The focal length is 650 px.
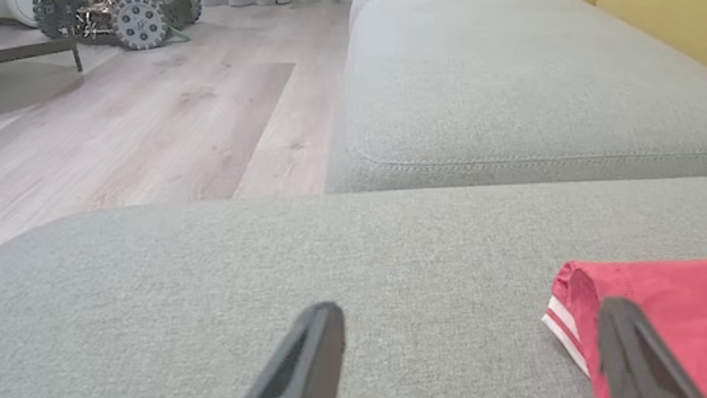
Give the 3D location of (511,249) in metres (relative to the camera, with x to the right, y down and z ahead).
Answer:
(0.098, 0.031, 0.391)

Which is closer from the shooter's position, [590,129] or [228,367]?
[228,367]

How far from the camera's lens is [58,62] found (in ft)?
8.639

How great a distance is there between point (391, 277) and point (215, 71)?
2161 mm

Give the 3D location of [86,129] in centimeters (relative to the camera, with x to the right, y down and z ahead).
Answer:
(-70.9, -18.0, 190.2)

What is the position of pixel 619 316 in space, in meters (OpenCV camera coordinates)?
(0.041, 0.018, 0.095)

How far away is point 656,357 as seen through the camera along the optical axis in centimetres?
8.4

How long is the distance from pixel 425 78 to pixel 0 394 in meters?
0.625

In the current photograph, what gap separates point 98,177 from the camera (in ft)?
5.187

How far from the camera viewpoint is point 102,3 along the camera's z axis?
113.85 inches

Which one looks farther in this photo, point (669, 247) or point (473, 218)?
point (473, 218)

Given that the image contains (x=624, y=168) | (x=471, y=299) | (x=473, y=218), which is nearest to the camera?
(x=471, y=299)

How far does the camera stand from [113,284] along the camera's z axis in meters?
0.412

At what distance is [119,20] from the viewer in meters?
2.791

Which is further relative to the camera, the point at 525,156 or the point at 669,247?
the point at 525,156

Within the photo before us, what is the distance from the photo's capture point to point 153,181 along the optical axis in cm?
154.6

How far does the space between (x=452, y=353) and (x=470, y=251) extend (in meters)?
0.101

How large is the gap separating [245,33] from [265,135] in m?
1.373

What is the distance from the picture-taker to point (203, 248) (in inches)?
17.40

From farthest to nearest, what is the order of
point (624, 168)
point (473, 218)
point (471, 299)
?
point (624, 168) > point (473, 218) > point (471, 299)

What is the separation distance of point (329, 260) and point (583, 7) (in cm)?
114.9

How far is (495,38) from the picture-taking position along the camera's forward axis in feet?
3.313

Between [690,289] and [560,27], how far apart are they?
929mm
